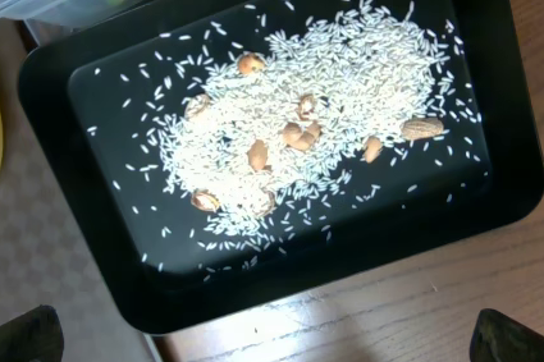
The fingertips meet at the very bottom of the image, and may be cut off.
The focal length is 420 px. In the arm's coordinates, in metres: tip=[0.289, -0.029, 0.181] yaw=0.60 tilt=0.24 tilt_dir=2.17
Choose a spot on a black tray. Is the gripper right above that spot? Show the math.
Black tray: pixel (76, 92)
Going straight down, the gripper lands at: (263, 192)
Error right in the picture ≈ -0.123 m
Error up in the picture ≈ 0.067 m
Picture right, in the arm's axes = (cos(yaw), sin(yaw)) = (cos(0.60), sin(0.60)) = (0.825, 0.565)
Picture up, in the arm's axes = (-sin(yaw), cos(yaw)) = (-0.565, 0.825)
Move = error right · picture right + error up · picture up = -0.123 · (0.825, 0.565) + 0.067 · (-0.565, 0.825) = (-0.139, -0.014) m
Goal = tip + move = (0.289, -0.029) + (-0.139, -0.014) = (0.150, -0.043) m
Distance to move = √((-0.139)² + (-0.014)²) = 0.140 m
Lined up (within 0.02 m)? 0.140 ≥ 0.02, so no
